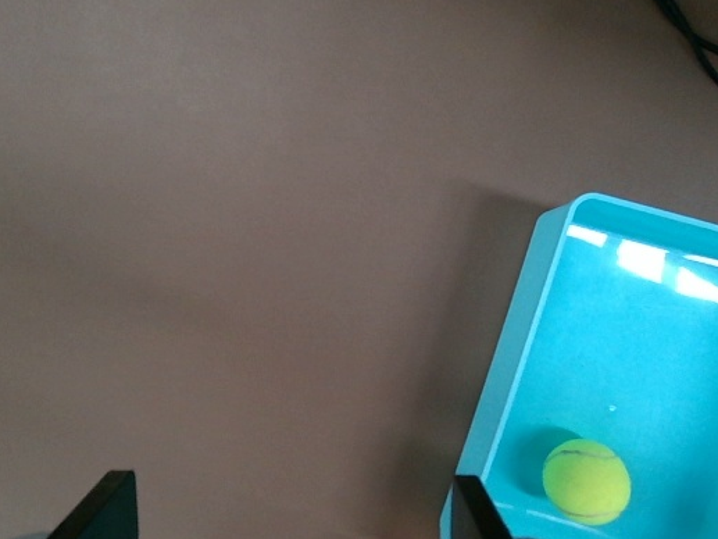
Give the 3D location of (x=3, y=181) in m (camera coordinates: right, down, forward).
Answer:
(-0.317, -0.079, 0.464)

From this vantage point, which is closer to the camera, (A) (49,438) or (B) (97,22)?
(B) (97,22)

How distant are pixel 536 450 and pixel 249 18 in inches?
17.58

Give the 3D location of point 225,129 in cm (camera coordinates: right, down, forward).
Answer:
(-11.3, -11.8, 45.5)

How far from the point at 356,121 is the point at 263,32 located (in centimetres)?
10.6

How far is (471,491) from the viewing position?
13.4 centimetres

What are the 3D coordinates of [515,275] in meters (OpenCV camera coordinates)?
(0.133, 0.006, 0.462)

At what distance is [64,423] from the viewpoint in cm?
48.4

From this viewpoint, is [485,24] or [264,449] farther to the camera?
[264,449]

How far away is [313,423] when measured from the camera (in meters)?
0.48

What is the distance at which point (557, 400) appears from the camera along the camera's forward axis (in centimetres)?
47.4

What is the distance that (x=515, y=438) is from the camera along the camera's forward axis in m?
0.48

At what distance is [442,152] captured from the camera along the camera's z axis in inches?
17.85

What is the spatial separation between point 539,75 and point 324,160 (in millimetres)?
187

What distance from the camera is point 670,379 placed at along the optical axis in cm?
46.9

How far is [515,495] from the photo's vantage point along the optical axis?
19.05 inches

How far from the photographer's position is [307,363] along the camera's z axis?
473mm

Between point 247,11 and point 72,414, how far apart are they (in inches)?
15.42

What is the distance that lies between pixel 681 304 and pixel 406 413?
0.821ft

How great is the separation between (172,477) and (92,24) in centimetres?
40.7

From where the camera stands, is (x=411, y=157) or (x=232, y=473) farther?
(x=232, y=473)
